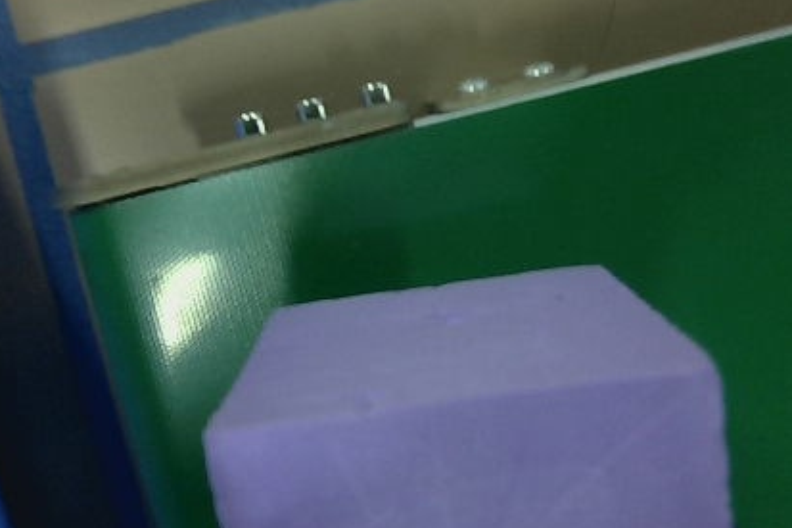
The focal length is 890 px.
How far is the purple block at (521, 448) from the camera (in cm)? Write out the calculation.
Physical span ≈ 7.0 cm
Edges: (204, 448), (725, 448)
Span in the image = 725 - 204 = 521 px
Depth = focal length · physical span / span in the image = 890 · 7.0 / 521 = 12.0 cm
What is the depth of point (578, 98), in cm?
17.8
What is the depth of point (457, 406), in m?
0.12
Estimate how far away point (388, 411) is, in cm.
11.9
